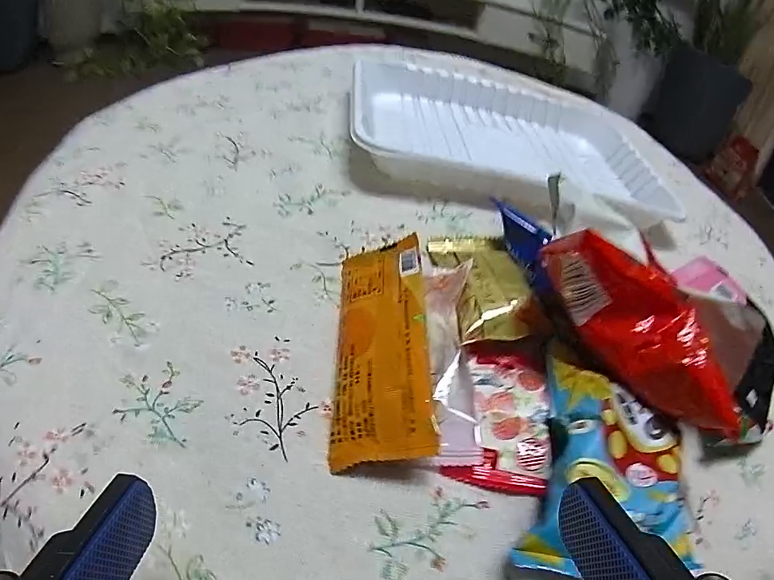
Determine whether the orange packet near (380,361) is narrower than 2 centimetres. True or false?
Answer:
False.
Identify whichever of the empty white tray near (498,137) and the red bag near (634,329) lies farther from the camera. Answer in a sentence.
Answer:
Between the empty white tray near (498,137) and the red bag near (634,329), the one lying at greater depth is the empty white tray.
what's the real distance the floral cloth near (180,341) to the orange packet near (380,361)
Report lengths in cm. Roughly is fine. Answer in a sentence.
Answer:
The floral cloth near (180,341) and the orange packet near (380,361) sit about 9 centimetres from each other.
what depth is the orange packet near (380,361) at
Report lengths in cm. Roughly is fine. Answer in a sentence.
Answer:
The estimated depth of the orange packet near (380,361) from the camera is 21 centimetres.
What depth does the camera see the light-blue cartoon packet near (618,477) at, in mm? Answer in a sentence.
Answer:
Seen from the camera, the light-blue cartoon packet near (618,477) lies at a depth of 182 millimetres.
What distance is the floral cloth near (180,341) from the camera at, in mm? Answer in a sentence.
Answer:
The floral cloth near (180,341) lies at roughly 205 millimetres from the camera.
